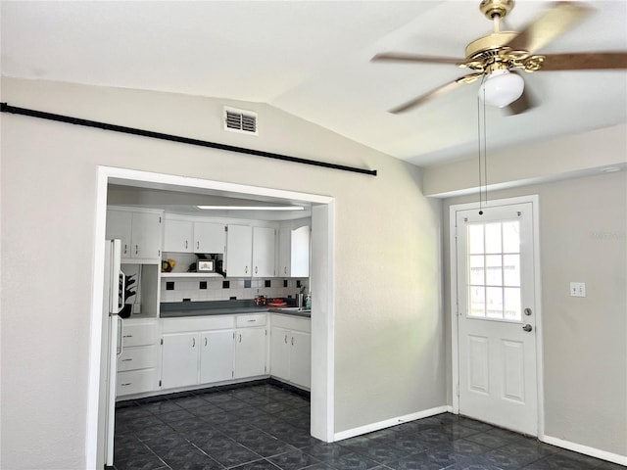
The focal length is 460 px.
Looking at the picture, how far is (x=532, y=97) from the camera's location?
3.03 m

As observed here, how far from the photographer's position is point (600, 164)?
3432mm

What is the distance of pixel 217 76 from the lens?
2.98 m

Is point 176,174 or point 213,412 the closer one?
point 176,174

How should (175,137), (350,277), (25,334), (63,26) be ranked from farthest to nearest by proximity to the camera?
(350,277) > (175,137) > (25,334) > (63,26)

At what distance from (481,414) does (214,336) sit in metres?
3.07

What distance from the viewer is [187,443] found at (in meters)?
3.81

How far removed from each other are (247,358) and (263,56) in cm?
404

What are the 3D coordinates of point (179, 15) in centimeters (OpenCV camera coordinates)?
(-63, -103, 215)

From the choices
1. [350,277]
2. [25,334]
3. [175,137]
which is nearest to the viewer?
[25,334]

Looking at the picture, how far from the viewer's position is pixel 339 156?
4117 mm

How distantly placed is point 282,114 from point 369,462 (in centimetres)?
281

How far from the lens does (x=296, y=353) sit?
5449mm

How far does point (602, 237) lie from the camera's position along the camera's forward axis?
363 cm

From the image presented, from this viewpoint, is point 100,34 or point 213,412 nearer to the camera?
point 100,34

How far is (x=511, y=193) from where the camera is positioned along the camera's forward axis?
4285mm

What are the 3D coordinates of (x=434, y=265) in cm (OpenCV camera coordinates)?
(126, 32, 479)

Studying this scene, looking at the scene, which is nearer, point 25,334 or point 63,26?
point 63,26

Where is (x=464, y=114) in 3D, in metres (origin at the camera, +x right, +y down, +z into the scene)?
(1.13, -0.90, 3.42)

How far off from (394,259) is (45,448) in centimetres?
309

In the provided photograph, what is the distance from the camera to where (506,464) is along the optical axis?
11.3ft

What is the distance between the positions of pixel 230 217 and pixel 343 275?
2619 mm

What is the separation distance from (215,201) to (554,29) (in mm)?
3767
